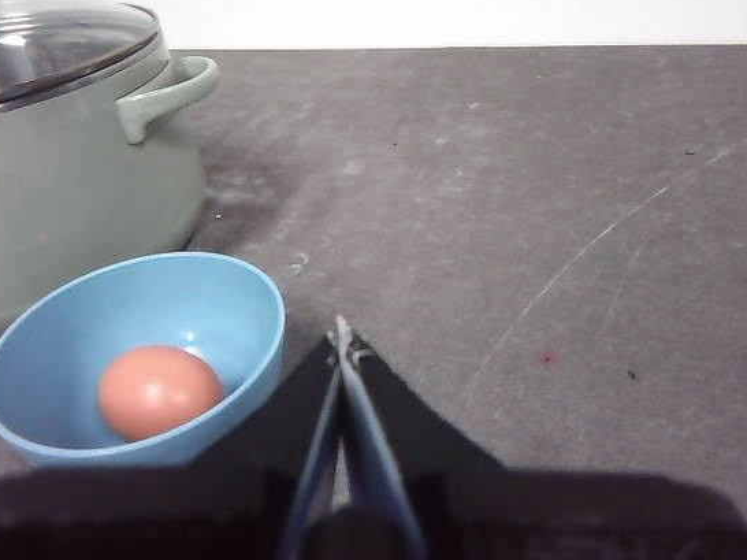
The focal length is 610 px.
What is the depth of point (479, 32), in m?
0.737
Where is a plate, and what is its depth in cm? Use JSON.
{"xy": [223, 299], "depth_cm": 30.1}
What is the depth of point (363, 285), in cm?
36.2
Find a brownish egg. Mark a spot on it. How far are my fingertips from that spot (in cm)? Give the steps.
Where the fingertips would meet: at (342, 348), depth: about 13.4 cm
Brownish egg: at (160, 390), depth: about 25.6 cm
Forward = object depth - fingertip depth = 25.6 - 13.4 = 12.2 cm
Right of the fingertips: about -7.5 cm
Down from the fingertips: about 4.1 cm
Total distance = sqrt(forward^2 + right^2 + down^2) = sqrt(12.2^2 + (-7.5)^2 + 4.1^2) = 14.9 cm
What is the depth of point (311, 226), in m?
0.424
